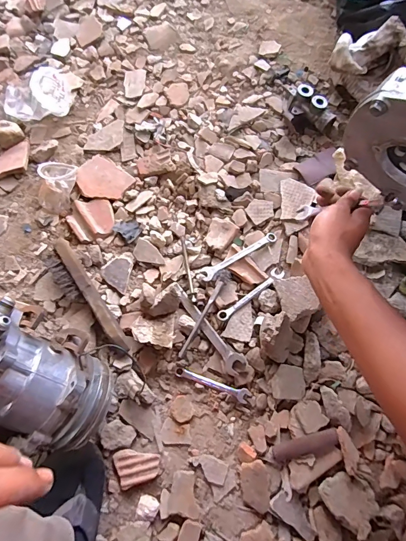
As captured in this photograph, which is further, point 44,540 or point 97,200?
point 97,200

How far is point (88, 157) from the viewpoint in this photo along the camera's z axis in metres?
0.733

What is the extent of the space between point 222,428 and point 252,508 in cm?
11.4

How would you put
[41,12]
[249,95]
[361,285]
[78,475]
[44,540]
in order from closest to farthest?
[361,285]
[44,540]
[78,475]
[249,95]
[41,12]

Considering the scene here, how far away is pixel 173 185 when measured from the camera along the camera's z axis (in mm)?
702

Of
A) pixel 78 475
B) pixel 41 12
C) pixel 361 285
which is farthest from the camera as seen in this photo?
pixel 41 12

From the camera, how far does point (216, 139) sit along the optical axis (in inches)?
28.16

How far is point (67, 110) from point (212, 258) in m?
0.460

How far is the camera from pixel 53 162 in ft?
2.374

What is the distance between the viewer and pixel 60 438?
0.512 meters

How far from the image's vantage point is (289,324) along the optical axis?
0.567 metres

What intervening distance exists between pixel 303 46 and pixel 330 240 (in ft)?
2.013

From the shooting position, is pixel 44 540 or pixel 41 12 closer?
pixel 44 540

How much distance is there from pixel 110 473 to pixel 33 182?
54.2cm

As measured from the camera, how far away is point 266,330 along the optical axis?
0.564m

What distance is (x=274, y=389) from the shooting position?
1.929 feet

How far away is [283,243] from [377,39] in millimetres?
410

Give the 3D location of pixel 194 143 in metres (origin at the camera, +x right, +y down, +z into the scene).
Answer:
(-0.017, -0.265, 0.720)

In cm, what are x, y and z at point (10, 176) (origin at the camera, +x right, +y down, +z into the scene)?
(-38.3, -19.1, 71.5)

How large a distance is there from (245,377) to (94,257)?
0.341 meters

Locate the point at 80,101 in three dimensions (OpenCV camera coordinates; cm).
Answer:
(-27.3, -37.8, 77.9)

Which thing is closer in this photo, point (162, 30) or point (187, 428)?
point (187, 428)

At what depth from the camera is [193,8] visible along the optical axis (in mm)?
828
